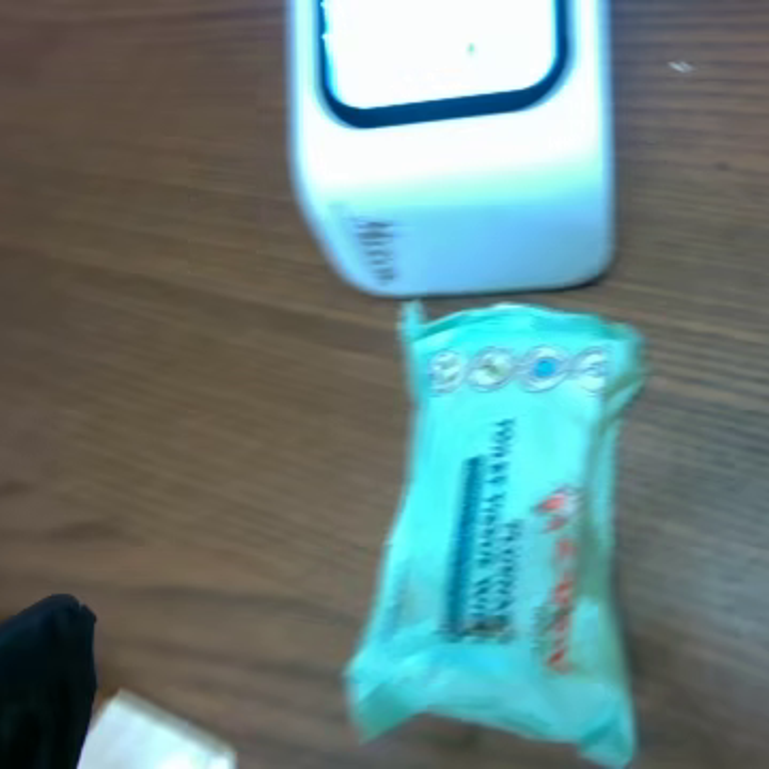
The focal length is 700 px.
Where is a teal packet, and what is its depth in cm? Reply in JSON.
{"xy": [492, 641], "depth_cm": 18.7}
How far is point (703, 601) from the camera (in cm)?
19.2
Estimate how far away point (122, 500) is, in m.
0.244
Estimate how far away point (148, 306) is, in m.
0.271
